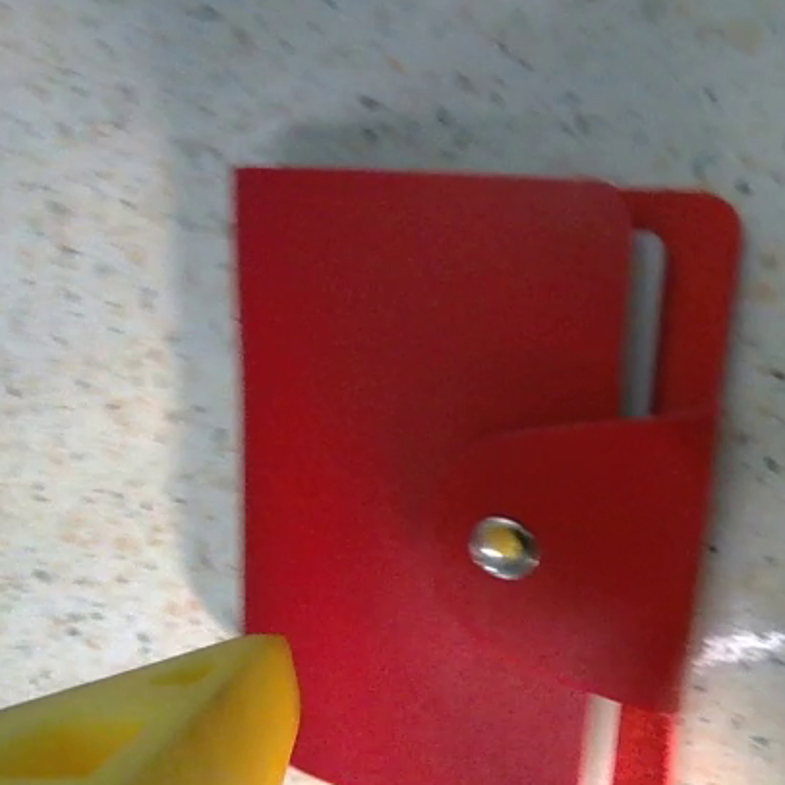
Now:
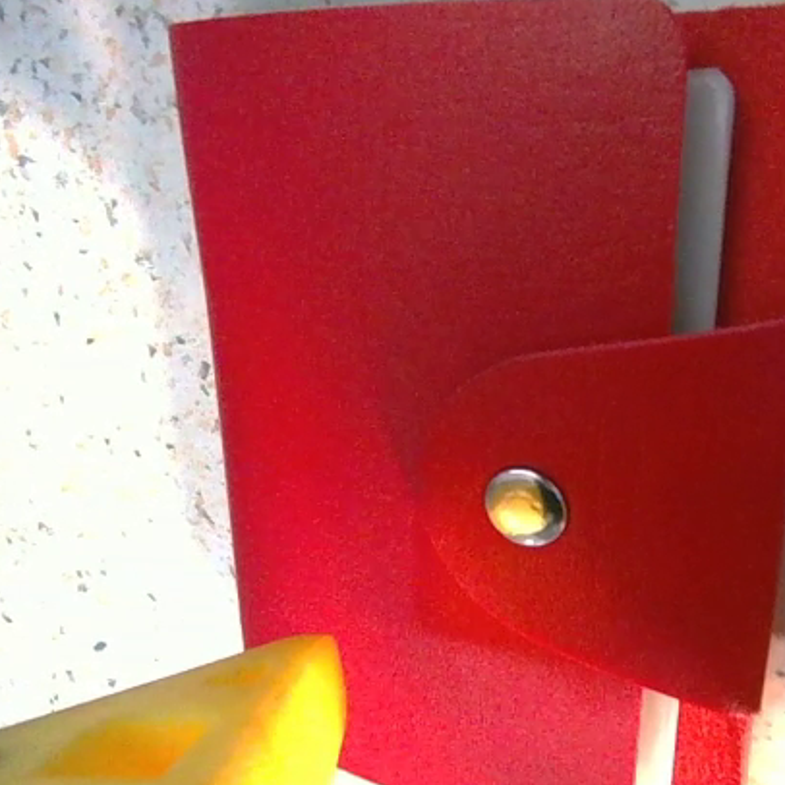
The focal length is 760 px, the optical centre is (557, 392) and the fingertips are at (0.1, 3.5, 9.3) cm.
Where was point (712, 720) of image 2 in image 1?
[645, 725]
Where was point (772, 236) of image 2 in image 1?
[690, 348]
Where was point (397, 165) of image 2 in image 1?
[413, 284]
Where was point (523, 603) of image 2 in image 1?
[497, 625]
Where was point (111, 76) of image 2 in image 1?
[160, 190]
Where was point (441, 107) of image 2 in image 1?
[451, 246]
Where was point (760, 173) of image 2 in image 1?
[682, 303]
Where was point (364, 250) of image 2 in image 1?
[381, 343]
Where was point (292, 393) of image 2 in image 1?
[312, 456]
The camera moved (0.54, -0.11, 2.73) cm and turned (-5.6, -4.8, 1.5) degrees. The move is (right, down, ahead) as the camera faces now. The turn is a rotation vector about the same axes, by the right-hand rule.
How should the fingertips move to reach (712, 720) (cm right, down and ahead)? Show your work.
Same point in image 1: (645, 725)
Lens distortion: small
Without the rotation = (645, 725) rotated by (5.6, 4.8, -1.5) degrees = (713, 640)
Shift in y = 640 - 720 = -80 px
Pixels from centre = 640 - 392 = 248 px
Depth = (focal length * move down - pixels from centre * move ahead) / shift = (760 * (-0.11) - 248 * 2.73) / (-80) = (-83.6 - 677.04) / (-80) = -760.64 / (-80) = 9.5 cm
Right of the camera = (x - centre x) * depth / focal length = (712 - 557) * 9.5 / 760 = 1.9 cm
Down from the camera = (y - centre y) * depth / focal length = (720 - 392) * 9.5 / 760 = 4.1 cm
Offset = (right, down, depth) - fingertips = (1.9, 4.1, 9.5) - (0.1, 3.5, 9.3) = (1.8, 0.6, 0.2) cm
Between the fingers? yes
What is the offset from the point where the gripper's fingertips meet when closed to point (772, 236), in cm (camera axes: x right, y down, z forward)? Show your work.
Same point in image 1: (690, 348)
Lens distortion: small
Without the rotation = (690, 348) rotated by (5.6, 4.8, -1.5) degrees = (756, 267)
Shift in y = 267 - 236 = 31 px
Pixels from centre = 267 - 392 = -125 px
Depth = (focal length * move down - pixels from centre * move ahead) / shift = (760 * (-0.11) - (-125) * 2.73) / 31 = (-83.6 - (-341.25)) / 31 = 257.65 / 31 = 8.3 cm
Right of the camera = (x - centre x) * depth / focal length = (772 - 557) * 8.3 / 760 = 2.3 cm
Down from the camera = (y - centre y) * depth / focal length = (236 - 392) * 8.3 / 760 = -1.7 cm
Offset = (right, down, depth) - fingertips = (2.3, -1.7, 8.3) - (0.1, 3.5, 9.3) = (2.2, -5.2, -1.0) cm
Between the fingers? no
